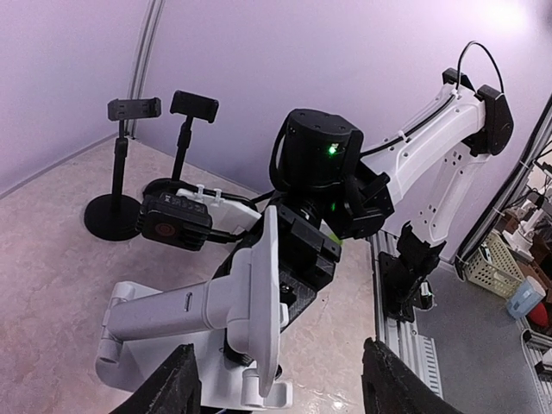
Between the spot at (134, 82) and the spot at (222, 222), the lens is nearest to the spot at (222, 222).
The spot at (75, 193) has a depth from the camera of 48.7 cm.
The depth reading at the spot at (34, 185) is 45.5 cm.
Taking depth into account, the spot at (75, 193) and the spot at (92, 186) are 4.2 cm apart.
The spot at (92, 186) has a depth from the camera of 52.2 cm.
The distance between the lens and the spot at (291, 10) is 58.3 cm.
